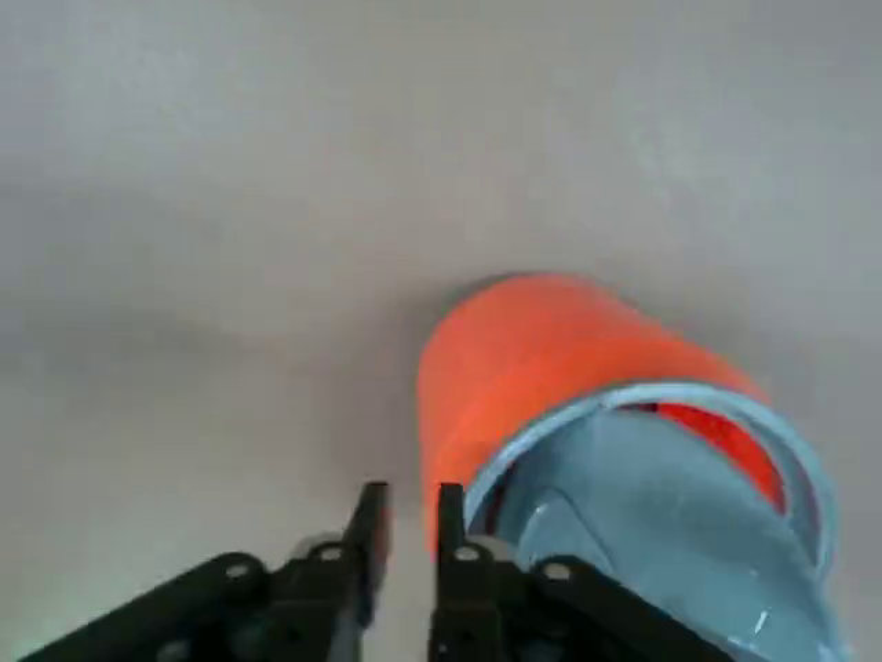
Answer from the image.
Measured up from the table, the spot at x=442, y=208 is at 0 millimeters.
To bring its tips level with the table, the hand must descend 259 millimeters.
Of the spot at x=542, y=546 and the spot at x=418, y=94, the spot at x=418, y=94 is lower.
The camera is 395 millimeters above the table.
